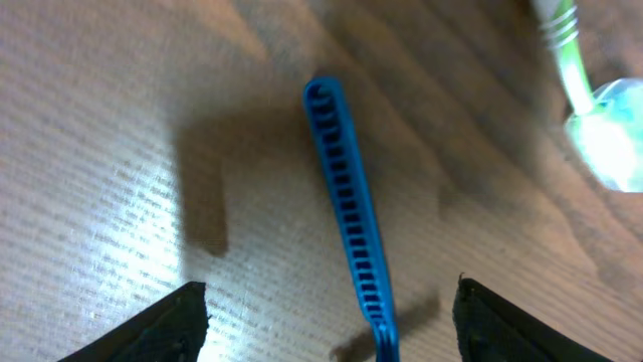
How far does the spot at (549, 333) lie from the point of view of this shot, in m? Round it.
The depth is 0.06 m.
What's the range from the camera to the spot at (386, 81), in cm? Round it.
Its depth is about 11 cm.
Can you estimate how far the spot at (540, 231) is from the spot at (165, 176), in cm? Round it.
That's roughly 14 cm.
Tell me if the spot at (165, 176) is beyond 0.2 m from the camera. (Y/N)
N
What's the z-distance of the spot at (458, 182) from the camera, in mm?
Close to 120 mm.
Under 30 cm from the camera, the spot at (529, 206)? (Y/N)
Y
